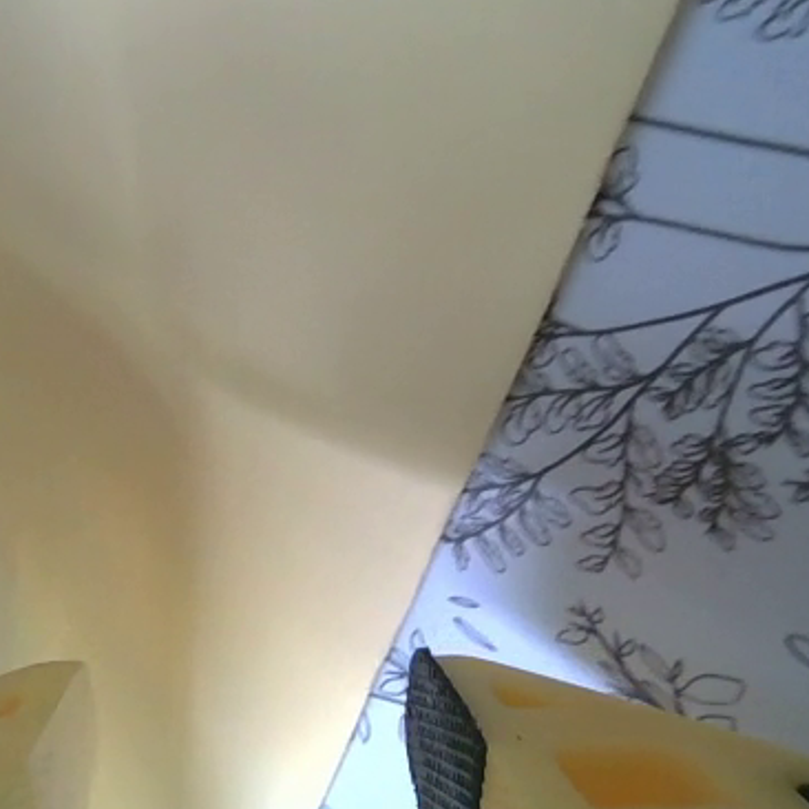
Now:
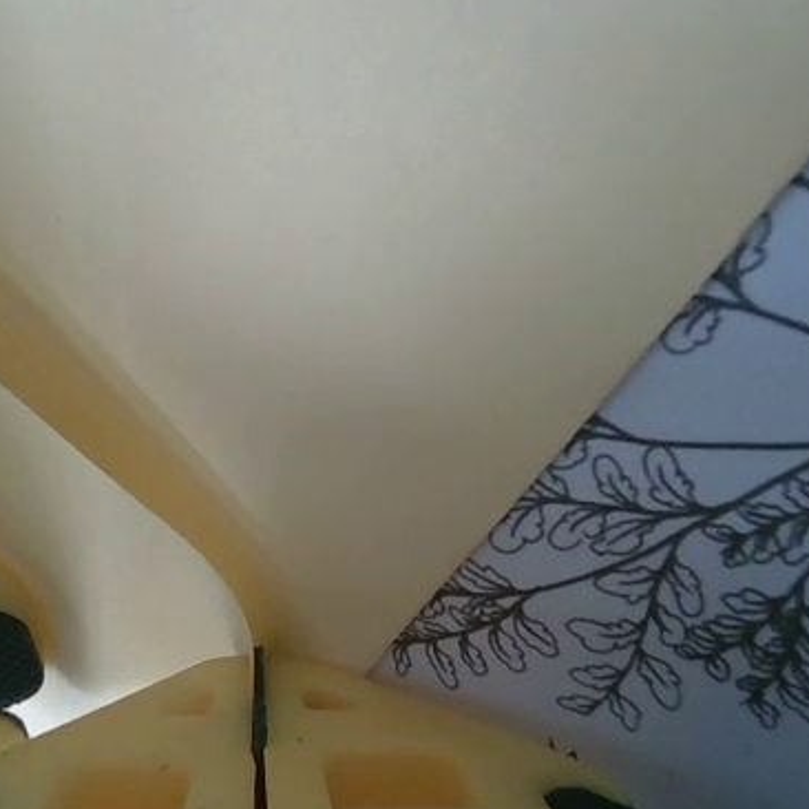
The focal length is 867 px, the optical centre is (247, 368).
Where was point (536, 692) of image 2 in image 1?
[561, 560]
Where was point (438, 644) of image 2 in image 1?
[484, 535]
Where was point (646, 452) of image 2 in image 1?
[595, 340]
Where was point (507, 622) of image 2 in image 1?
[529, 503]
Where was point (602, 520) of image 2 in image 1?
[578, 401]
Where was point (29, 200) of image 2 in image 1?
[146, 234]
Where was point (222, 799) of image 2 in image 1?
on the gripper
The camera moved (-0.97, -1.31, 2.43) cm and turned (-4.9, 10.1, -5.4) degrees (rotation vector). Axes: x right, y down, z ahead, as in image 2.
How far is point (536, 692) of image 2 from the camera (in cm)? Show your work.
In image 1: (561, 560)
Lens distortion: small
With the camera's turn undone = (561, 560) rotated by (4.9, -10.1, 5.4) degrees = (379, 497)
Shift in y = 497 - 692 = -195 px
Pixels from centre = 497 - 368 = 129 px
Depth = (focal length · move down - pixels from centre · move ahead) / shift = (867 · (-1.31) - 129 · 2.43) / (-195) = (-1135.77 - 313.47) / (-195) = -1449.24 / (-195) = 7.4 cm
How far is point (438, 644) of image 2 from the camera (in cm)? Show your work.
In image 1: (484, 535)
Lens distortion: small
With the camera's turn undone = (484, 535) rotated by (4.9, -10.1, 5.4) degrees = (311, 469)
Shift in y = 469 - 644 = -175 px
Pixels from centre = 469 - 368 = 101 px
Depth = (focal length · move down - pixels from centre · move ahead) / shift = (867 · (-1.31) - 101 · 2.43) / (-175) = (-1135.77 - 245.43) / (-175) = -1381.2 / (-175) = 7.9 cm
